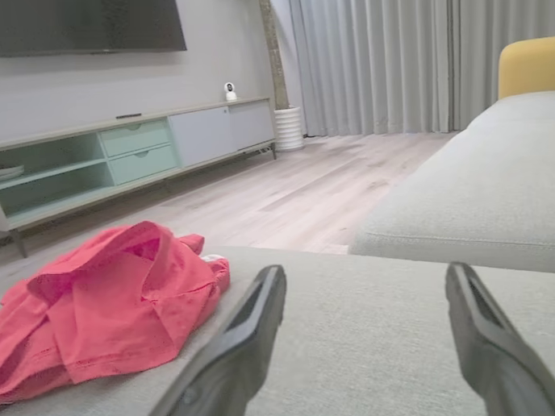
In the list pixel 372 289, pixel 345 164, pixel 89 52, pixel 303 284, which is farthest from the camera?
pixel 345 164

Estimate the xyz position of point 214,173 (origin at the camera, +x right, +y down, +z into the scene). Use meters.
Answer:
(-0.460, -0.252, 3.197)

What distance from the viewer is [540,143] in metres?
0.928

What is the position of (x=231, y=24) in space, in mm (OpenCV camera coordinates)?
(-347, -1482, 3492)

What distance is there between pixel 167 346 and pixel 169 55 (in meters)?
2.969

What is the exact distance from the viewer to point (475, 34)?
324.2cm

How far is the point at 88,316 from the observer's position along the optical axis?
0.371 meters

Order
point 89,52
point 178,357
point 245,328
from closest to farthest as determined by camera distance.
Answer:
point 245,328 → point 178,357 → point 89,52

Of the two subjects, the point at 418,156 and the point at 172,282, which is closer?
the point at 172,282

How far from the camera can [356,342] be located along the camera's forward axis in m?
0.312

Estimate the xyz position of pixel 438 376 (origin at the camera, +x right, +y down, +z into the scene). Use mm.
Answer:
(110, 117, 251)

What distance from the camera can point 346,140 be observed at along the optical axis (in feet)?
12.628

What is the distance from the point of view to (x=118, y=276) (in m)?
0.402

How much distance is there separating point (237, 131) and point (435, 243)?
2588 millimetres

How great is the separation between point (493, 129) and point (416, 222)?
838 mm

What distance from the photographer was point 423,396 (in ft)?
0.782

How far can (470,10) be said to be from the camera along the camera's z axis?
3220mm

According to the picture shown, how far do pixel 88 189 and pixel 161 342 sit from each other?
2168 millimetres

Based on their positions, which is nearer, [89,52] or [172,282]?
[172,282]

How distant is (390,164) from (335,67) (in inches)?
72.13

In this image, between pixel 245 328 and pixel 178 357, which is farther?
pixel 178 357

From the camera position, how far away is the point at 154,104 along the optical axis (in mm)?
2952

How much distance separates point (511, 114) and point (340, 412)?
5.541 feet
